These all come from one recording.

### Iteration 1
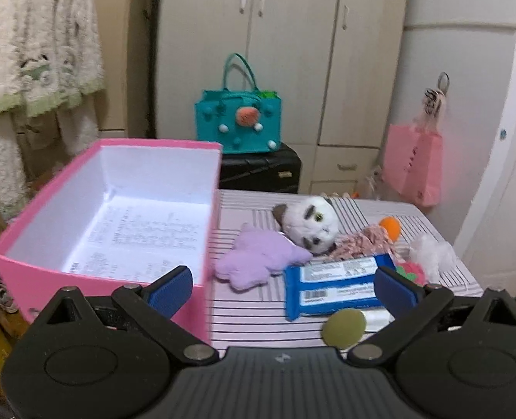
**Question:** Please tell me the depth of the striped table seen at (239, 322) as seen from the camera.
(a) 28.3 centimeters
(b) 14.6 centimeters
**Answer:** a

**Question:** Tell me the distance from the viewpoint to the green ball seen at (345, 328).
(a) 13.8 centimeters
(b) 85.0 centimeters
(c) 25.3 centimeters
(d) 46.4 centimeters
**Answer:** c

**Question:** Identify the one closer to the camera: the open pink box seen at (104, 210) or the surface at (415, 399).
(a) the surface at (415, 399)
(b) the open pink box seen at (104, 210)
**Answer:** a


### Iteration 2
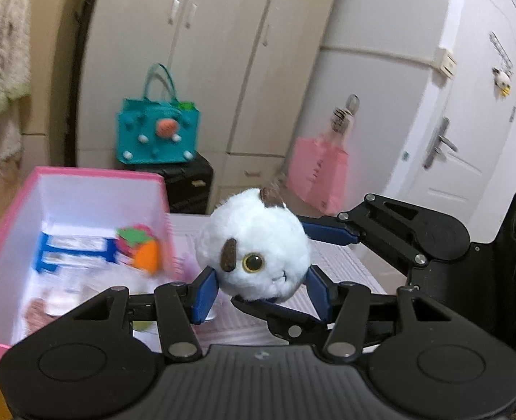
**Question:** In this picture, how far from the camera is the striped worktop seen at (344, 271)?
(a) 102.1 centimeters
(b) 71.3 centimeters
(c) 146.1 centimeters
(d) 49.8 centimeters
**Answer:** d

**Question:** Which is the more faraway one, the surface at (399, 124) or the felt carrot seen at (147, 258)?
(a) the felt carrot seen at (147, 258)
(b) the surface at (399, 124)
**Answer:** b

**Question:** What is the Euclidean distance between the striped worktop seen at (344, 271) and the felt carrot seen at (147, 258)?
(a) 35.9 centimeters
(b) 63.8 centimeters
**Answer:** a

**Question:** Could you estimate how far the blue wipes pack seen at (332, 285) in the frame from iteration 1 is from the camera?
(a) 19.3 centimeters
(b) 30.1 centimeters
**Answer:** b

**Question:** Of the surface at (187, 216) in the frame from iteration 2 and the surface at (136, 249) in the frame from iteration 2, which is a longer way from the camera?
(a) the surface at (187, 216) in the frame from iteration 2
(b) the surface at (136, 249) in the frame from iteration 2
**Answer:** a

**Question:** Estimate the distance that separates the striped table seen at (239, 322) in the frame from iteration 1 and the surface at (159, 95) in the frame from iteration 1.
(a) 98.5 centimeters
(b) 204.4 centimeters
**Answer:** a

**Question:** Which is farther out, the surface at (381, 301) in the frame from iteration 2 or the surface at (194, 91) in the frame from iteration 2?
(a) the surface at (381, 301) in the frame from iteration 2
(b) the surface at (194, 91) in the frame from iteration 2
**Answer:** b

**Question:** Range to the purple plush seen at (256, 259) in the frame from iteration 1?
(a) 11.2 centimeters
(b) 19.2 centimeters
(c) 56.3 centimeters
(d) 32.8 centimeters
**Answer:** d

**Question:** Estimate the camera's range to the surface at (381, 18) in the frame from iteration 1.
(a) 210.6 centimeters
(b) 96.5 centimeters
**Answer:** b

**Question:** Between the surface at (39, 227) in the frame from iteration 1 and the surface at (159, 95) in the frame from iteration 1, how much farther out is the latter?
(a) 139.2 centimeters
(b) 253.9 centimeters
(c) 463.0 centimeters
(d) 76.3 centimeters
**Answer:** d

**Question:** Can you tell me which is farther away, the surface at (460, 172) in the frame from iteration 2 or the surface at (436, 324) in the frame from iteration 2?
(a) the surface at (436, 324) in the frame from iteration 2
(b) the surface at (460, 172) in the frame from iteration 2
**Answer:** b

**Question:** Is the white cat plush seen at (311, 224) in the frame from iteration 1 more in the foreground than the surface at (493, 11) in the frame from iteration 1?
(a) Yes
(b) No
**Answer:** a

